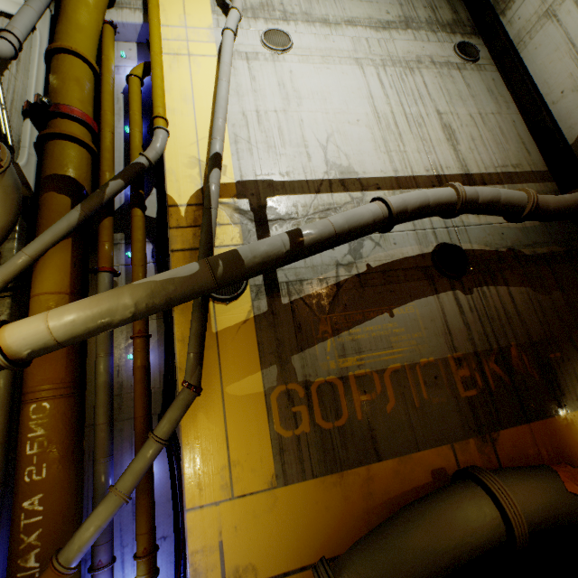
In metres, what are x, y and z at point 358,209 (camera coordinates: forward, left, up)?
(4.71, -1.14, 1.30)

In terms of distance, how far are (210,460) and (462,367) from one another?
4.69 metres

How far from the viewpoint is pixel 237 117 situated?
6.41m

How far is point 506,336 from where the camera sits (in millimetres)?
5773

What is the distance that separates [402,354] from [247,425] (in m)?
2.99

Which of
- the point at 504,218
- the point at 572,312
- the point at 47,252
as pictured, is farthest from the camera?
the point at 572,312

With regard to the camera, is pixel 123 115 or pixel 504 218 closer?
pixel 504 218

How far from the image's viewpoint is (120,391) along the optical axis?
15.7ft

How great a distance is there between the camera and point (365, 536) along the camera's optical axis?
11.8 ft

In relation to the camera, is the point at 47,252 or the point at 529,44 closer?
the point at 47,252

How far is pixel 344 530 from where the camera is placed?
4305mm

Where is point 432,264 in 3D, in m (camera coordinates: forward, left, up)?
(6.03, -2.99, 0.52)

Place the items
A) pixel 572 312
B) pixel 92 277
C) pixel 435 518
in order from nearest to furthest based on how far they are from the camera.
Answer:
pixel 435 518, pixel 92 277, pixel 572 312

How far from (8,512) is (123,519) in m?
1.53

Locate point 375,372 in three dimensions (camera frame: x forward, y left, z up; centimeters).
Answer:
(512, -153, -148)

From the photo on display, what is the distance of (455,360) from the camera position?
5.44 m

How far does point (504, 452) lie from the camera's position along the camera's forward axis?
5047 mm

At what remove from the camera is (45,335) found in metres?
3.41

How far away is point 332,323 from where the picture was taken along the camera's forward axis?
5.28 m

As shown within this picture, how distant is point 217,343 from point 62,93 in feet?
18.7

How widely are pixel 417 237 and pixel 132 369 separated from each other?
609 cm

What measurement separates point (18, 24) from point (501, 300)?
10184mm

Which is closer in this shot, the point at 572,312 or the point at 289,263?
the point at 289,263
